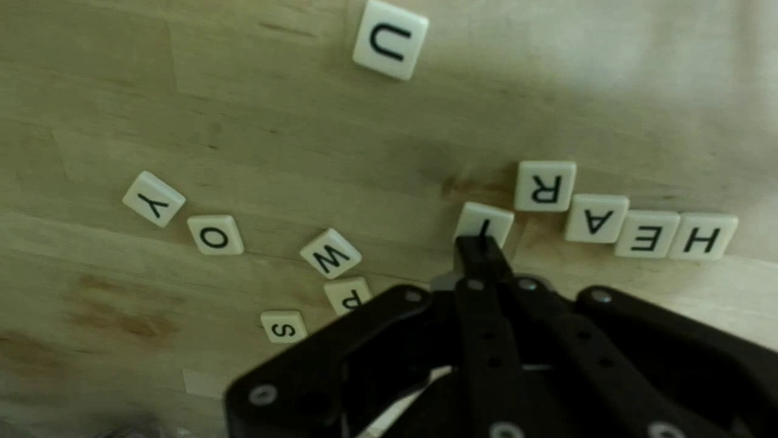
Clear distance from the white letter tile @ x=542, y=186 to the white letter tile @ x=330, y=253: 6.4 centimetres
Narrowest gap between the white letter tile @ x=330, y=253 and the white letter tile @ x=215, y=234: 2.5 centimetres
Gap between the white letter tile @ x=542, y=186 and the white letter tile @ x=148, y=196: 12.7 centimetres
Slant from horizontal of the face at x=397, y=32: 3°
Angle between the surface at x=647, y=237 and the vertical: 88°
